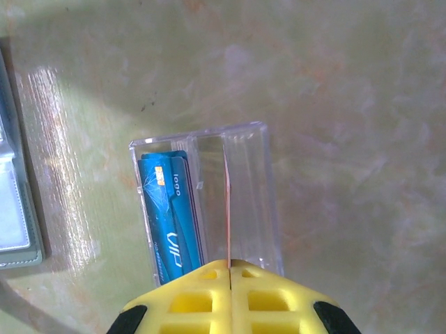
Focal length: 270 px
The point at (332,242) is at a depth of 18.8cm.
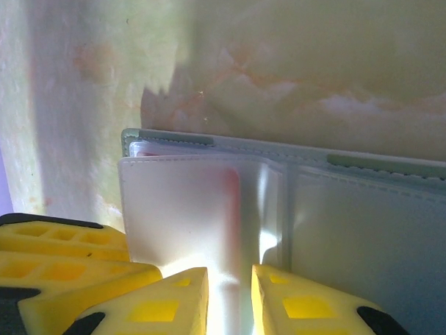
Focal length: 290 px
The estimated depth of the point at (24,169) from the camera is 35.3cm.
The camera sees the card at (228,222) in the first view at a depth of 18.6cm.
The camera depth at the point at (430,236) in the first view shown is 18.7cm.
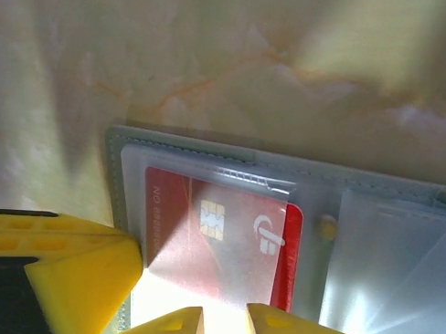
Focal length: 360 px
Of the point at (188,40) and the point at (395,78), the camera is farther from the point at (188,40).
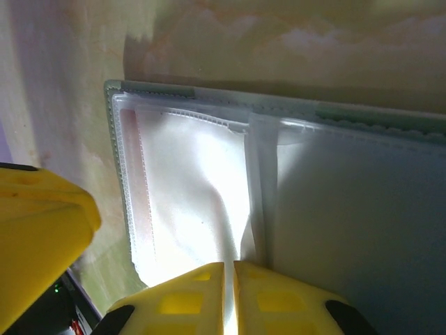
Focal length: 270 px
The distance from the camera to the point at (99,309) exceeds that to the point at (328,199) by 21.8cm.
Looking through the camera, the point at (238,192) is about 9.1cm away.
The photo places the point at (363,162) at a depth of 6.3cm.
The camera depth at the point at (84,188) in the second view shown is 21.0cm.
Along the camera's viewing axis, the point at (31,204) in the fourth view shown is 8.5cm out.
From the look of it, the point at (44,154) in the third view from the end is 27.2cm from the camera.
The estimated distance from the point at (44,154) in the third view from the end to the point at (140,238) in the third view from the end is 21.2cm.
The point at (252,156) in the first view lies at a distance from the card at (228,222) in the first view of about 4.9cm.
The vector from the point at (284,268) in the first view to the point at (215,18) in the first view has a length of 17.4cm.
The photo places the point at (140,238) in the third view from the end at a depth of 11.5cm.
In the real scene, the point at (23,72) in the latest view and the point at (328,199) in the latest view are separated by 29.5cm, point to point.
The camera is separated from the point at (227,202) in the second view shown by 9.6cm.
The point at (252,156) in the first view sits 18.1cm from the camera.
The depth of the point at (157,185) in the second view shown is 10.9cm.
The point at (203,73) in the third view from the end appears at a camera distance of 10.2cm.
